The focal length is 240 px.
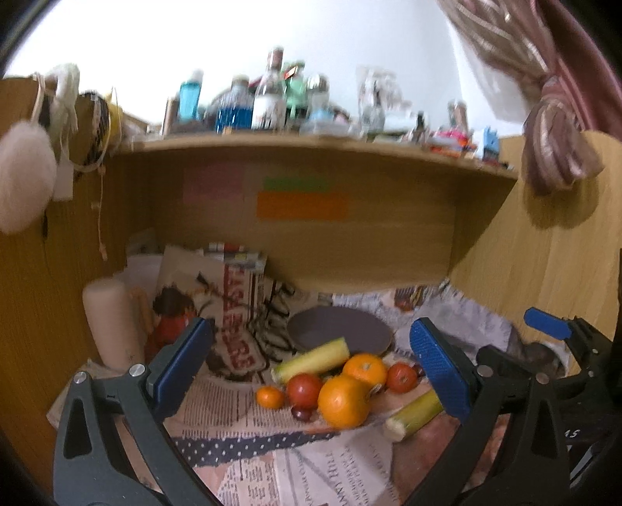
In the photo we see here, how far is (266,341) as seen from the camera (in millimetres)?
399

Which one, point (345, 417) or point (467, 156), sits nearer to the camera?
point (345, 417)

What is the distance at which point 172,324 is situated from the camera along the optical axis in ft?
1.190

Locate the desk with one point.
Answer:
[537,249]

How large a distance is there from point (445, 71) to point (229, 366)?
905 mm

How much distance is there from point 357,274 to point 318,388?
1.178 feet

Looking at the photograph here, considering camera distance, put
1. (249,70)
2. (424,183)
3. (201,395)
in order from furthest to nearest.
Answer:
(424,183)
(249,70)
(201,395)

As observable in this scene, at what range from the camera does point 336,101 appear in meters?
0.486

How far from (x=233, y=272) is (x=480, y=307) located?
0.561m

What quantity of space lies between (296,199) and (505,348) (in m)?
0.570

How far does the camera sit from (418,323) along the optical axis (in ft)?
0.335

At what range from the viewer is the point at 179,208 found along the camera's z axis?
490 mm

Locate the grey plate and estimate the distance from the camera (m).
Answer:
(338, 329), 0.452 m

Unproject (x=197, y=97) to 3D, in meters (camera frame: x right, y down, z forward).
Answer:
(-0.218, -0.296, 0.353)

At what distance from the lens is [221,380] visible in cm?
28.8

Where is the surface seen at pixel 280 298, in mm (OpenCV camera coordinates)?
(-64, 98, 493)

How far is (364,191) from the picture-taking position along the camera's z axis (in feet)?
1.752

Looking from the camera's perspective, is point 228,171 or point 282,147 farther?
point 228,171

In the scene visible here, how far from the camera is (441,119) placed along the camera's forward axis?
0.519 metres
